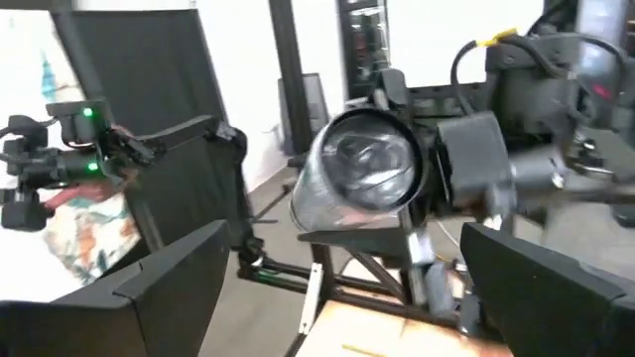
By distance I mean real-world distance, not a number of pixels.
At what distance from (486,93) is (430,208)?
0.108 meters

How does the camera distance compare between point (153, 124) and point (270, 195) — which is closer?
point (153, 124)

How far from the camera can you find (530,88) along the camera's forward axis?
23.3 centimetres

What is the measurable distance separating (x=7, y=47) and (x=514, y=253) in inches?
79.89

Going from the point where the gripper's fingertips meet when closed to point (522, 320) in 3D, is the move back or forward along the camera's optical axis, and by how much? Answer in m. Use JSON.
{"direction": "back", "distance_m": 0.029}

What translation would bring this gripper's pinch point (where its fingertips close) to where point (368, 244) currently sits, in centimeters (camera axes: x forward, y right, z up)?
(12.0, 2.2, -2.9)

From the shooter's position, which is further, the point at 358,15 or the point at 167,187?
the point at 358,15

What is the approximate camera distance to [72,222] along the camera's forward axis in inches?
66.49

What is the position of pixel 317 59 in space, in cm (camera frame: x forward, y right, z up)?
(334.2, -7.0, 123.3)

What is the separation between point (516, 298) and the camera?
82 millimetres

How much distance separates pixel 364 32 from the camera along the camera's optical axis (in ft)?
10.730

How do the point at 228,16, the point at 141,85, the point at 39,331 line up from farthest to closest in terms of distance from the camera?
1. the point at 228,16
2. the point at 141,85
3. the point at 39,331

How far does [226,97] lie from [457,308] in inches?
95.10

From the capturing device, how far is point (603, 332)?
60 millimetres

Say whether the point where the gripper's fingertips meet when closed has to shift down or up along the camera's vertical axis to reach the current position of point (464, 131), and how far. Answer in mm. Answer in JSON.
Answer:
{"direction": "up", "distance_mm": 47}

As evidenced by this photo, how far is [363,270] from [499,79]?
27.08 inches

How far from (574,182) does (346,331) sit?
0.701m

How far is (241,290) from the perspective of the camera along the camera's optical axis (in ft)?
6.771

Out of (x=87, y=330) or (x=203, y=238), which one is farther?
(x=203, y=238)

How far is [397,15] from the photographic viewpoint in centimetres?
293.2

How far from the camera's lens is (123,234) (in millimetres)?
1933

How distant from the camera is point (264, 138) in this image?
3.146 m

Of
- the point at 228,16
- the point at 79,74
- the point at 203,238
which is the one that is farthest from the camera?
the point at 228,16

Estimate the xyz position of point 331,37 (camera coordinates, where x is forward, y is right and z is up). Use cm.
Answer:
(336.2, 8.6, 148.2)

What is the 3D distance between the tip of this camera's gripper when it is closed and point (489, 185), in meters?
0.115

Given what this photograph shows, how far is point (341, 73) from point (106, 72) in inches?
91.26

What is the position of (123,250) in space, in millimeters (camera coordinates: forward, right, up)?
(1941, -1224, -442)
